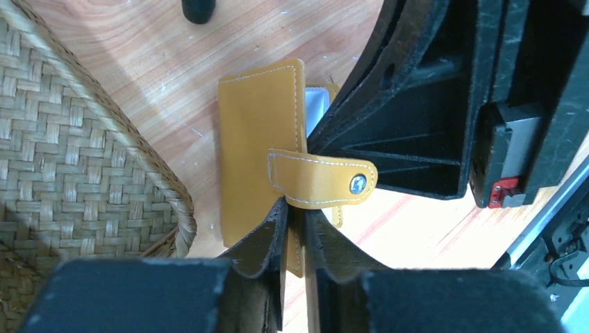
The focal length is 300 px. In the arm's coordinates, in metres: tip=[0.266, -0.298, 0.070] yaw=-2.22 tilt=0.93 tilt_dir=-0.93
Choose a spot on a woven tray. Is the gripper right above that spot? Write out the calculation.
Woven tray: pixel (96, 202)
Going straight down, the gripper lands at: (267, 193)
Error right in the picture ≈ -0.100 m
Error up in the picture ≈ -0.003 m
Picture right, in the arm's axes = (cos(yaw), sin(yaw)) = (cos(-2.22), sin(-2.22)) = (-0.605, -0.797)
Picture up, in the arm's axes = (-sin(yaw), cos(yaw)) = (0.797, -0.605)
Move = error right × picture right + error up × picture up = -0.100 × (-0.605, -0.797) + (-0.003) × (0.797, -0.605) = (0.058, 0.082) m
Goal = tip + move = (0.266, -0.298) + (0.058, 0.082) = (0.324, -0.216) m
Distance to move = √(0.058² + 0.082²) = 0.100 m
Lined up (within 0.02 m)? 0.100 ≥ 0.02, so no
